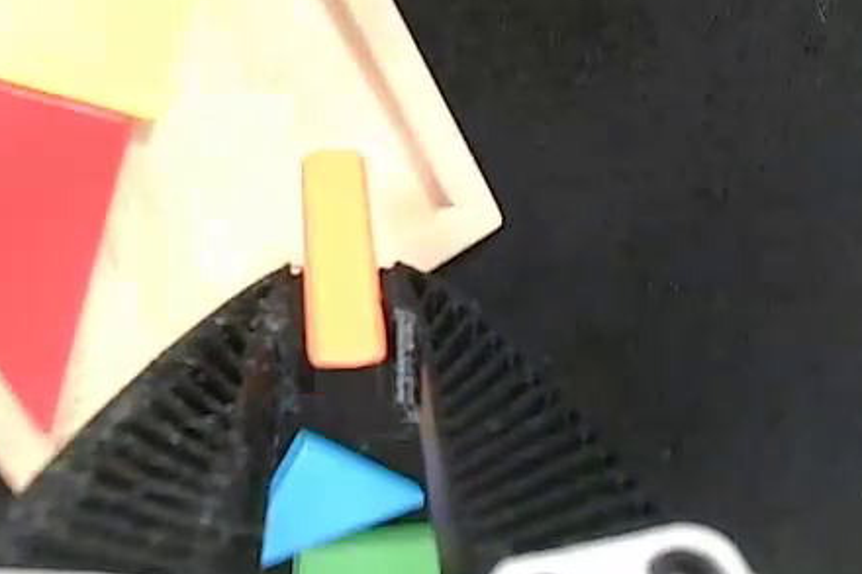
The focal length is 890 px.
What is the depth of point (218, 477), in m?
0.090
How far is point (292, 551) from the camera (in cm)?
21.3
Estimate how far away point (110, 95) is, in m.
0.191
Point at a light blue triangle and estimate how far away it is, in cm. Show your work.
Pixel: (328, 488)
Opposite edges: (307, 431), (345, 536)
Size in the image = √((345 − 307)² + (536 − 431)²) = 112 px
Physical size ≈ 2.8 cm
Depth = focal length × physical size ÷ size in the image = 890 × 2.8 ÷ 112 = 22.2 cm
